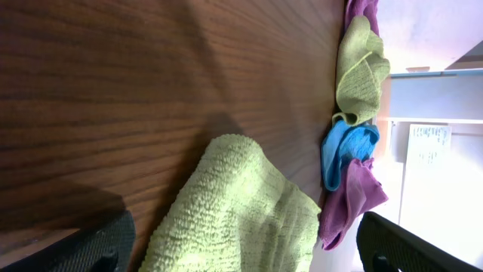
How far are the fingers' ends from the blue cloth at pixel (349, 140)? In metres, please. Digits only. 0.378
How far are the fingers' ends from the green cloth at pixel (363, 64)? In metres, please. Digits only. 0.386
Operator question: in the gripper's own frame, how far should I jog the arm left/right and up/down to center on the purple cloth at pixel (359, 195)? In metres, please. right 0.206 / down 0.211
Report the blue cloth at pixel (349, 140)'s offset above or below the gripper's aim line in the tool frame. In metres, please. down 0.121
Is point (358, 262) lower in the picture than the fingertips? yes
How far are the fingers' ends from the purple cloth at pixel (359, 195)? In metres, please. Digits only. 0.401
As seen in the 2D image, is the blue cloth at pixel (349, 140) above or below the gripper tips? above
